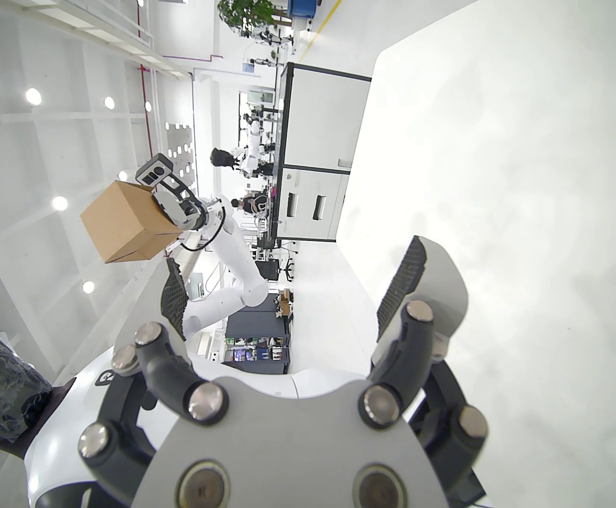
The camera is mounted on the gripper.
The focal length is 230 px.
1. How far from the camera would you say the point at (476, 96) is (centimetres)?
Approx. 32.4 centimetres
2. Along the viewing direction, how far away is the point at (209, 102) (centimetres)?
Approx. 638.1 centimetres
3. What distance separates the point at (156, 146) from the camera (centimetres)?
Approx. 631.5 centimetres
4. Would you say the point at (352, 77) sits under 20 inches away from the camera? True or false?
False
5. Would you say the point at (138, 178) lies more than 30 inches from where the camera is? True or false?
False
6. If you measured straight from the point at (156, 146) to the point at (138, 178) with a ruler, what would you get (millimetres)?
Approx. 7450 millimetres
